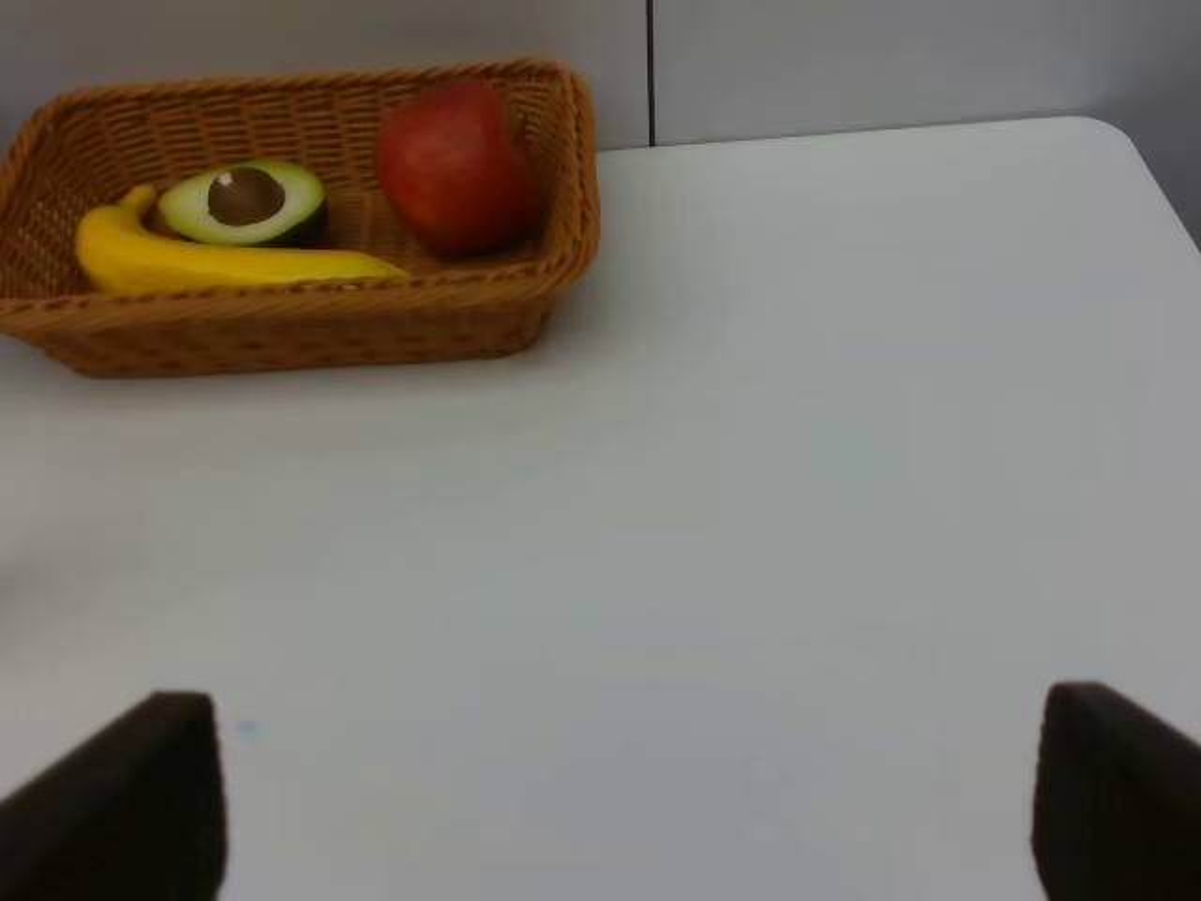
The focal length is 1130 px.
Operator: If I drag the banana @ <122, 258> straight away from the red apple @ <456, 177>, which way does it move in the image, right or left?
Robot: Left.
Operator: Which direction word would guide someone correctly about where the red apple @ <456, 177> is relative to the banana @ <122, 258>, left or right?
Robot: Right.
